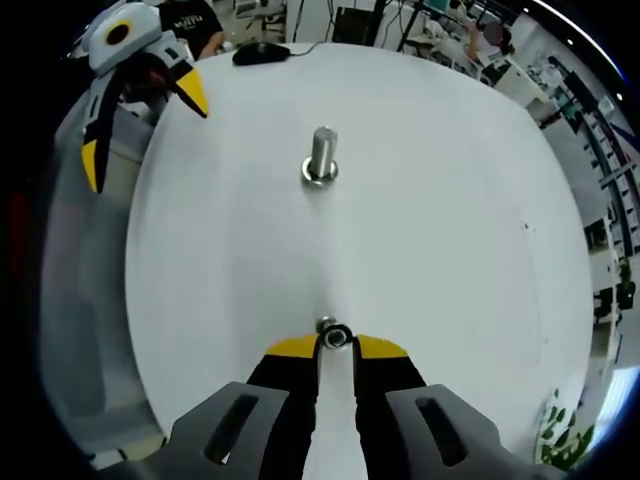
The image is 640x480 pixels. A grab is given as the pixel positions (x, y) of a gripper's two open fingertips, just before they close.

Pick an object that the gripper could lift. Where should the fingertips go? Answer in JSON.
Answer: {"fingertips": [[296, 148], [349, 169]]}

